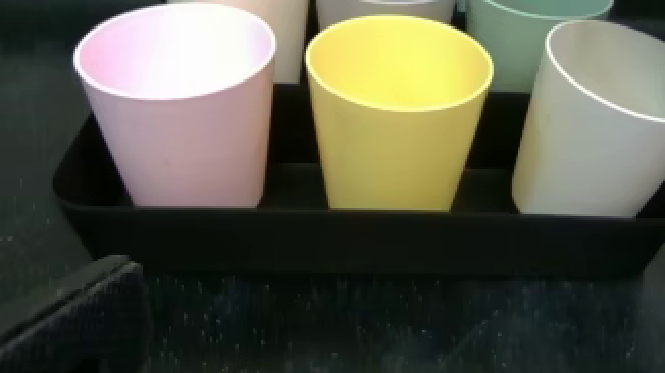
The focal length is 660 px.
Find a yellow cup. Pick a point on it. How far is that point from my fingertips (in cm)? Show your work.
Where the fingertips would meet: at (428, 351), depth ≈ 9.6 cm
Yellow cup: at (396, 111), depth ≈ 23.9 cm
Ahead = object depth - fingertip depth = 23.9 - 9.6 = 14.3 cm
Right of the fingertips ≈ -1.1 cm
Down from the fingertips ≈ -3.4 cm
Straight-line distance = √(ahead² + right² + down²) = √(14.3² + (-1.1)² + (-3.4)²) = 14.7 cm
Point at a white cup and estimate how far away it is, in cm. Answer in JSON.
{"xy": [594, 137], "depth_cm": 25.3}
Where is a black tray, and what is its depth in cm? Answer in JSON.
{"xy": [382, 239], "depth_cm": 26.8}
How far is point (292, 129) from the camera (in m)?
0.329
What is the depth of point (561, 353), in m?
0.262
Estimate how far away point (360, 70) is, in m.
0.292
